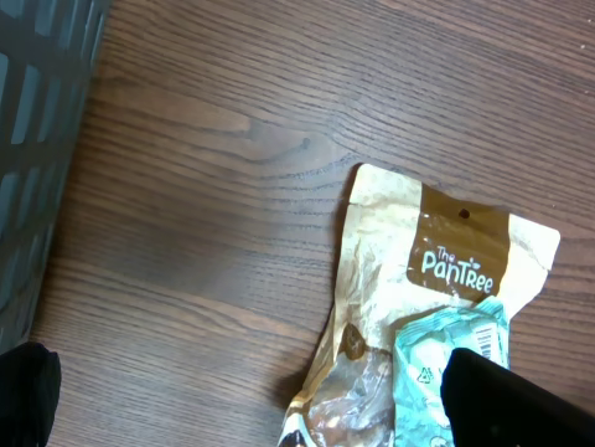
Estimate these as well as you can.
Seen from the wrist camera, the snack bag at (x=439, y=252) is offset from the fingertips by 0.120 metres to the right.
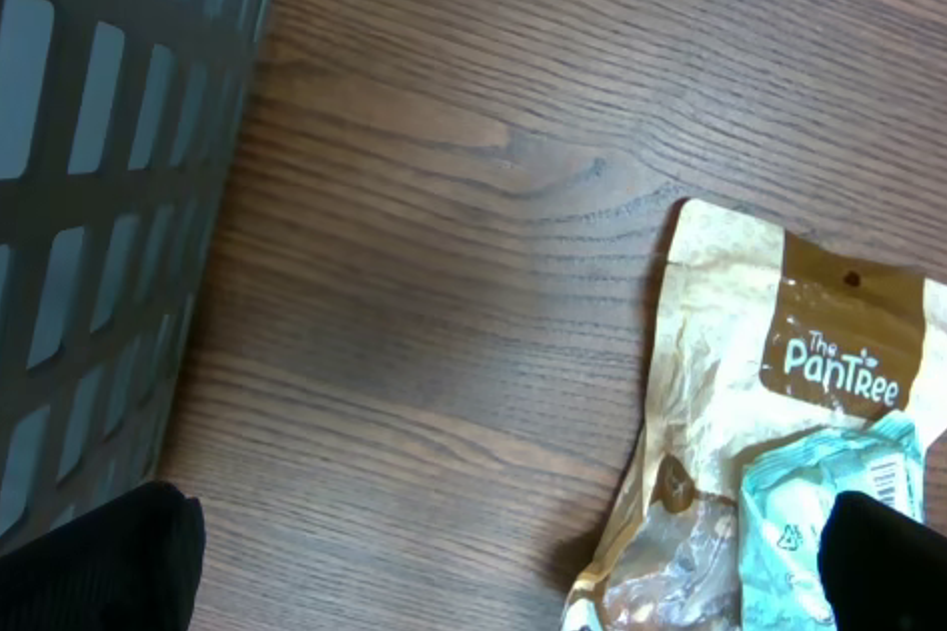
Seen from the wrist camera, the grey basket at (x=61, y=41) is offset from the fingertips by 0.075 metres to the left.
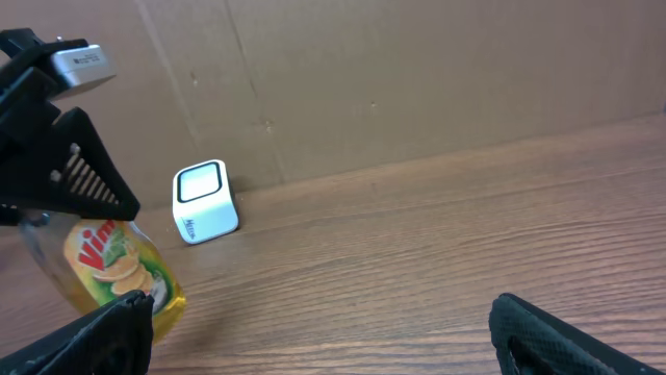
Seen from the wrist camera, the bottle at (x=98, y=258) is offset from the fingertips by 0.152 metres to the left.
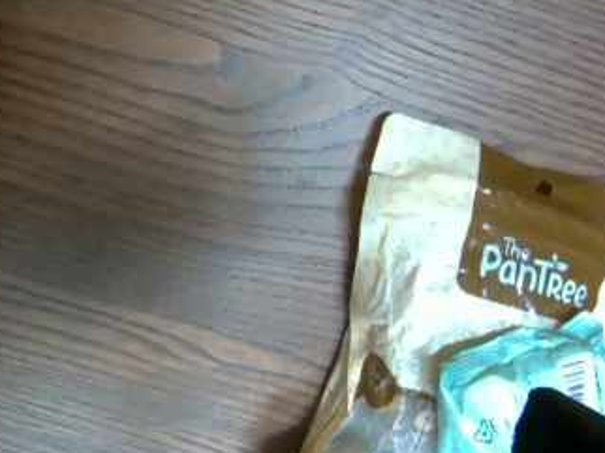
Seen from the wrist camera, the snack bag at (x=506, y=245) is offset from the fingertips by 0.120 metres to the right.
